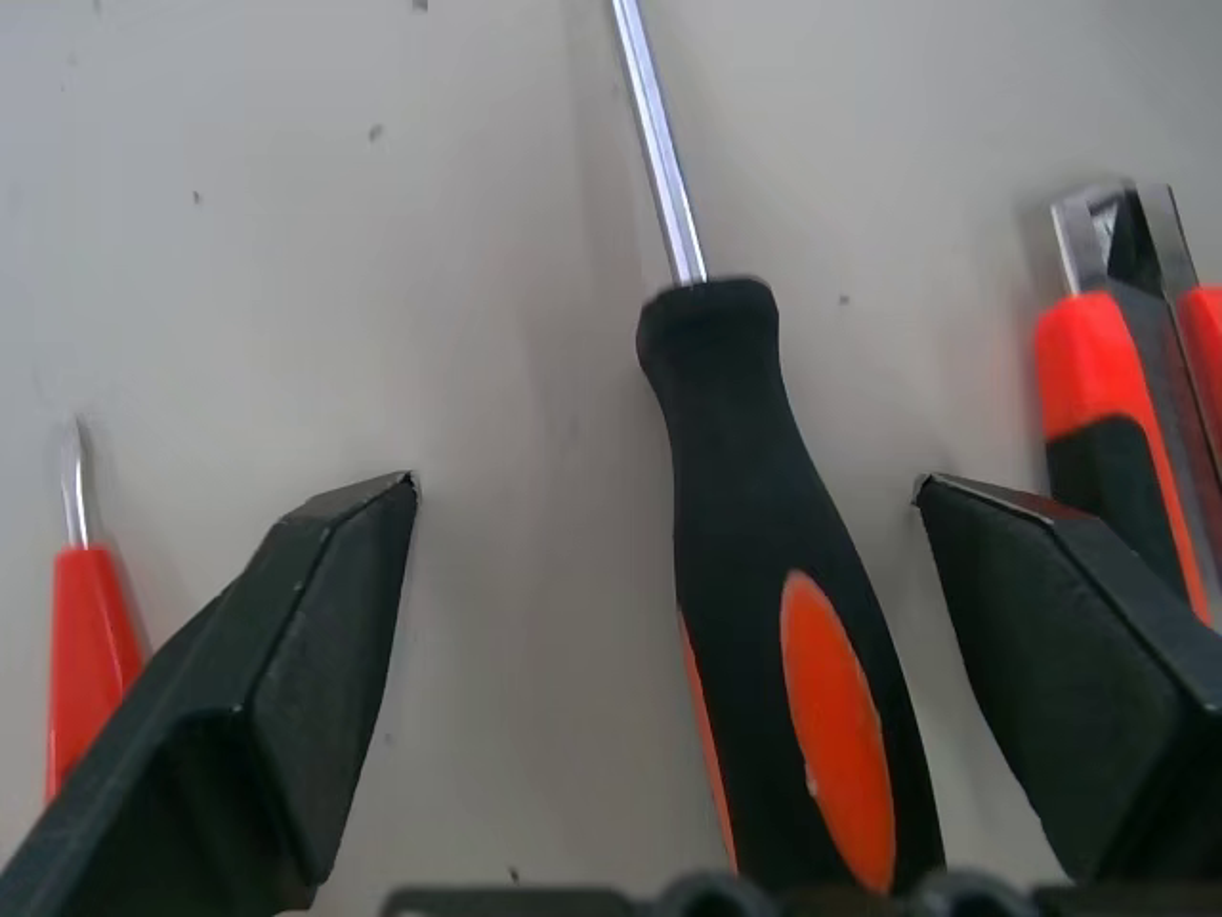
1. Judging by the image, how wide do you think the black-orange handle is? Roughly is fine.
around 2 centimeters
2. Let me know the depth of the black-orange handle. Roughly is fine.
around 8 centimeters
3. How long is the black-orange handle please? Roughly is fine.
around 7 centimeters
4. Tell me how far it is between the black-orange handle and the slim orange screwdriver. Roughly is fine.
around 9 centimeters
